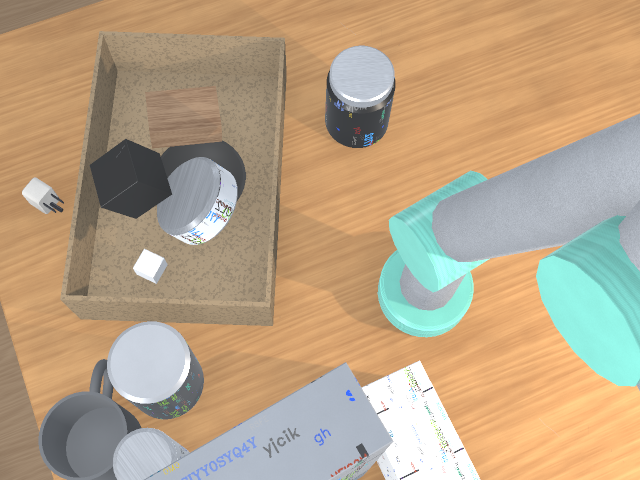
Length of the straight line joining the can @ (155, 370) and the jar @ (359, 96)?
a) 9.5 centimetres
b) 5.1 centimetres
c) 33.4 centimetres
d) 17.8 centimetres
c
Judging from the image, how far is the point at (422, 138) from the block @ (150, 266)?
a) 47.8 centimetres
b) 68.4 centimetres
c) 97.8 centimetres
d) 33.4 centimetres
d
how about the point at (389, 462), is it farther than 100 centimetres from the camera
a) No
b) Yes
a
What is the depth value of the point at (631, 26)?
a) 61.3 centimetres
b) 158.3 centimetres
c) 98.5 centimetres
c
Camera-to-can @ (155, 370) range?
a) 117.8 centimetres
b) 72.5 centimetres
b
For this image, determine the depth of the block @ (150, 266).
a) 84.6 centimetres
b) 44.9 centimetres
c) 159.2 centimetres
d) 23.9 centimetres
a
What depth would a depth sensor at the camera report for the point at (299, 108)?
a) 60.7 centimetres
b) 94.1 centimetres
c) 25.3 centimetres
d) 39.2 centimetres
b
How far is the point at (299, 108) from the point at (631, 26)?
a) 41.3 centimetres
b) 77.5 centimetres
a
